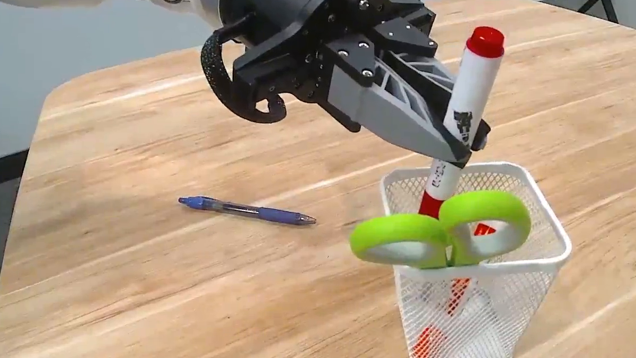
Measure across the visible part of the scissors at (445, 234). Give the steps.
Physical size ~ 7.5 cm
Opposite edges: (360, 258), (528, 212)
Size in the image = sqrt((528 - 360)**2 + (258 - 212)**2) = 174 px
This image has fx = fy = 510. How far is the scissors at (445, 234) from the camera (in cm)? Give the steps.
Distance = focal length * physical size / size in the image = 510 * 7.5 / 174 = 22.0 cm
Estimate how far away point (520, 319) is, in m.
0.304
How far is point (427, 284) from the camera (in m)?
0.270
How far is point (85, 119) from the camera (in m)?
0.665
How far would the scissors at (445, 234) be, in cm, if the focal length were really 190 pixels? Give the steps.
Distance = focal length * physical size / size in the image = 190 * 7.5 / 174 = 8.2 cm
